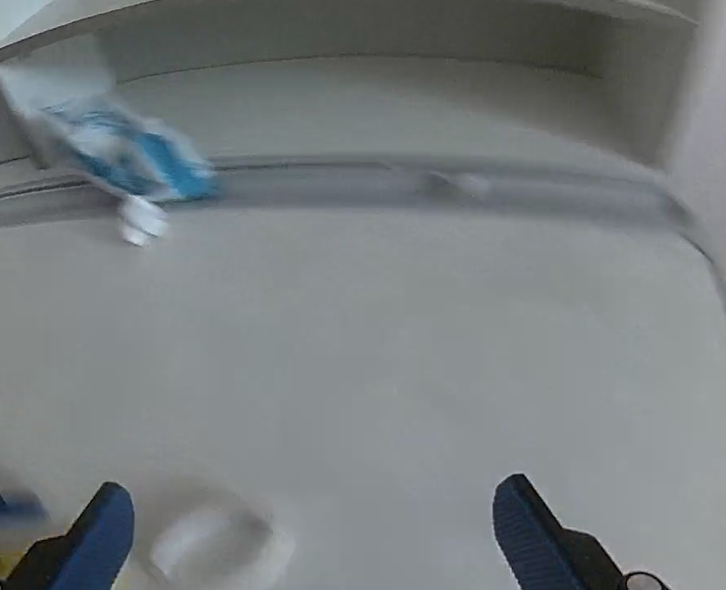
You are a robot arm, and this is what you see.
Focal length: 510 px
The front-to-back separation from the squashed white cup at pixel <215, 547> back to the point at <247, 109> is 20.0 cm.
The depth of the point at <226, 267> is 27.9 cm.
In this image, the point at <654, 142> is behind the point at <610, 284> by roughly 5.5 cm.
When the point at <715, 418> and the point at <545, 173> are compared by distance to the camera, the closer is the point at <715, 418>.
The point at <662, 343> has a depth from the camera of 23.5 cm.
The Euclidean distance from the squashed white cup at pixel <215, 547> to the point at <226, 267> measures 15.4 cm.
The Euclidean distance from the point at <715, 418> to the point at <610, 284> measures 9.4 cm.
